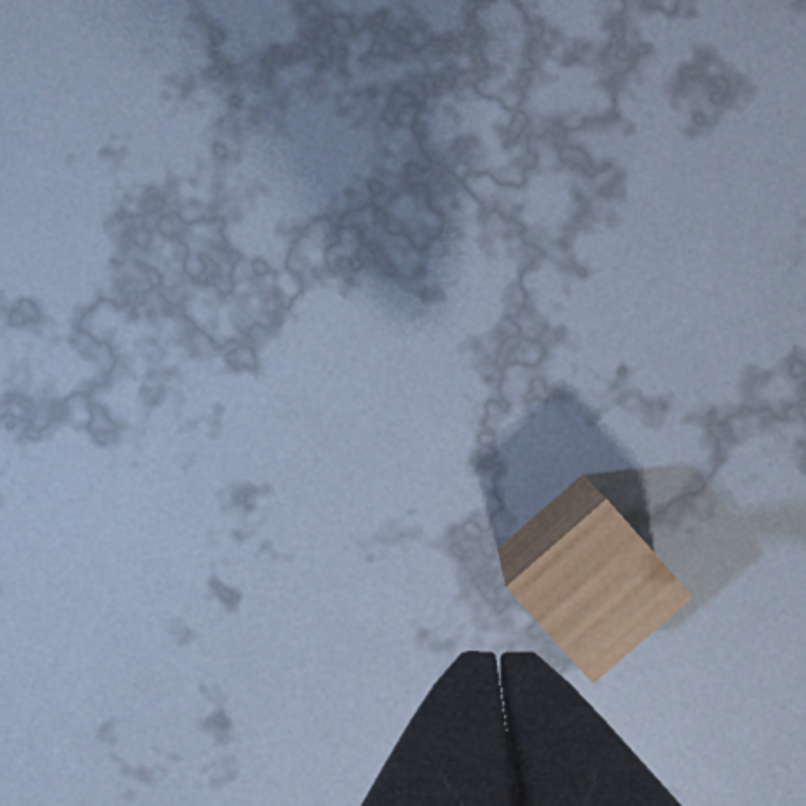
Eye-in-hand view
Right now, the block at (x=590, y=580) is 60 millimeters from the gripper tips.
The horizontal offset in the image from the tool tip to the surface at (x=452, y=238) is 9 millimeters to the left.
The surface at (x=302, y=102) is located 176 millimeters from the end effector's fingertips.
The surface at (x=328, y=449) lies to the gripper's left.
For the fingertips to be even with the surface at (x=452, y=238), the arm must advance 95 millimeters.
